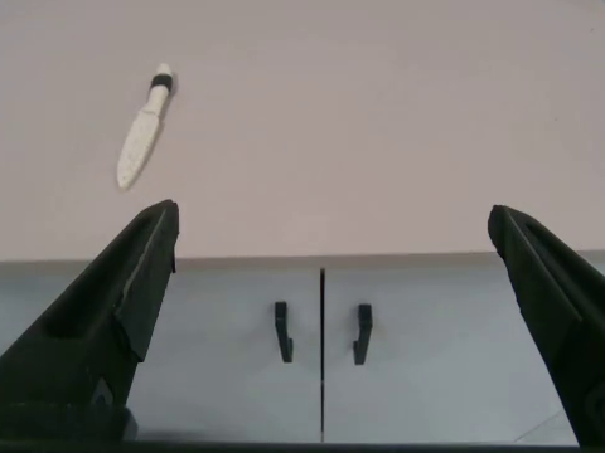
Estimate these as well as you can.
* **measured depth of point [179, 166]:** 41 cm
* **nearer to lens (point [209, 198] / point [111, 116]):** point [209, 198]
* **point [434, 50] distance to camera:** 54 cm
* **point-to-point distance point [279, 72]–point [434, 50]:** 21 cm
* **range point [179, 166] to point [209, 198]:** 6 cm
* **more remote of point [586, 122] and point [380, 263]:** point [586, 122]
